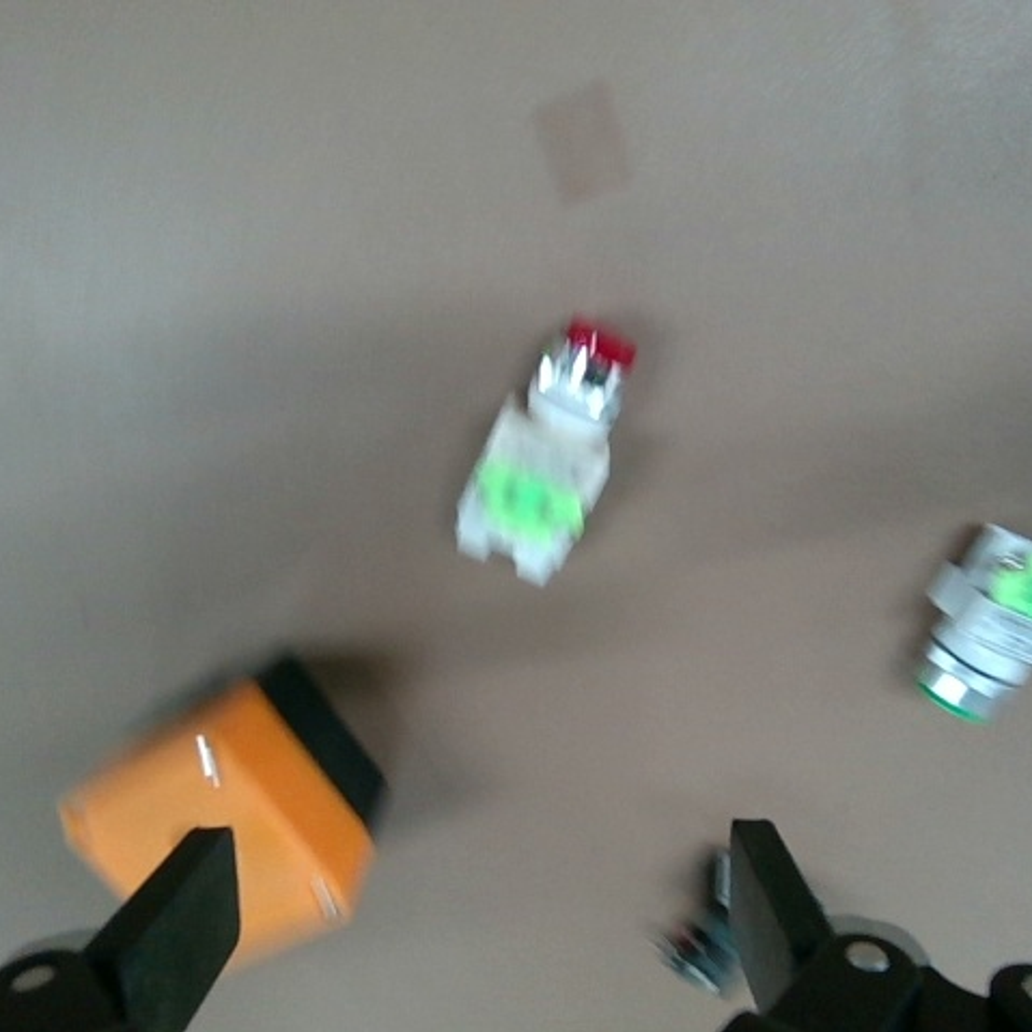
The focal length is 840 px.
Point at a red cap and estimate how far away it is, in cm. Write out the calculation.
Position in the image: (584, 335)
Edge pixels: (568, 327), (634, 359)
Size in pixels = sqrt((634 - 568)^2 + (359 - 327)^2) = 73 px
Real size ≈ 2.2 cm
Depth = focal length * real size / size in pixels = 840 * 2.2 / 73 = 25.3 cm
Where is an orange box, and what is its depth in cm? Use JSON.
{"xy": [263, 763], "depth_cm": 27.8}
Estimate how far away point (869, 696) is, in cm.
31.1
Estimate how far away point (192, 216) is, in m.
0.264
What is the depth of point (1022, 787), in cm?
32.1
